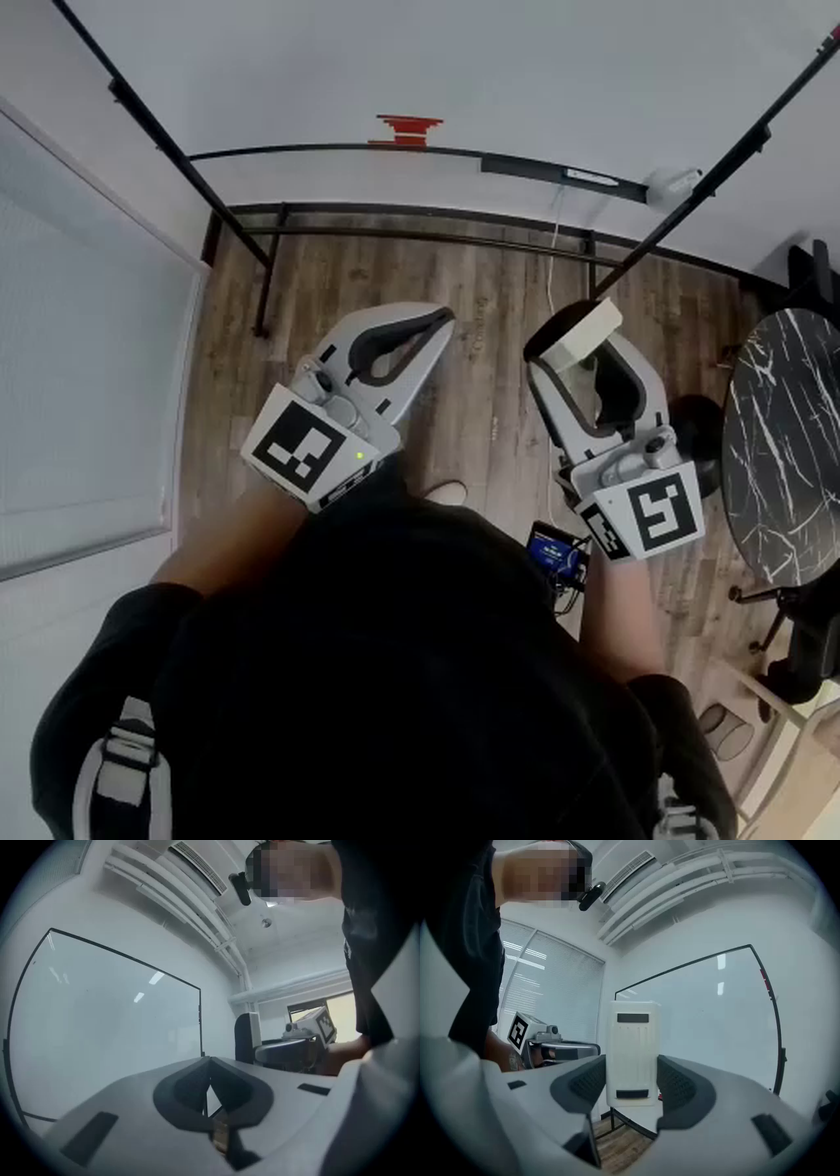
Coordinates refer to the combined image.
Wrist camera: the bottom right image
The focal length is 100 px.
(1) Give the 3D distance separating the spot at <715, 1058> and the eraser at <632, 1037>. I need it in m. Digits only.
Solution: 0.589
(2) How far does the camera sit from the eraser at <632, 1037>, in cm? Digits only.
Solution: 9.4
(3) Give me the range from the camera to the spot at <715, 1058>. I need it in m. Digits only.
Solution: 0.390
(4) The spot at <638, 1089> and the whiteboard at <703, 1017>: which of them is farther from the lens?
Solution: whiteboard at <703, 1017>
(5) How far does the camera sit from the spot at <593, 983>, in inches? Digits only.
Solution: 53.3
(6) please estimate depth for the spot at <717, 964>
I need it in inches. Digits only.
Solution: 18.2
